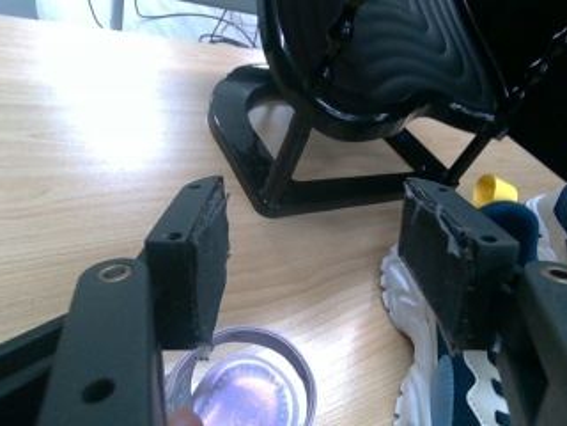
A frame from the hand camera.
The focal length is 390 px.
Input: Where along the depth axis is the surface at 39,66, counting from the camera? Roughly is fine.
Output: ~353 millimetres
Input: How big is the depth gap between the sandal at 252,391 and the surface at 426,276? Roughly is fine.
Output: ~104 millimetres
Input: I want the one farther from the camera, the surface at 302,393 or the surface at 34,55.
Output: The surface at 34,55
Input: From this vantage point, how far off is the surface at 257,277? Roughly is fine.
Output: ~266 millimetres
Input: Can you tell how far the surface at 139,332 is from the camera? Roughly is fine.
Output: ~58 millimetres
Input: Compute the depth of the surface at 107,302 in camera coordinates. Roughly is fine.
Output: ~65 millimetres
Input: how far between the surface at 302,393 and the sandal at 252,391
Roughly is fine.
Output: ~27 millimetres
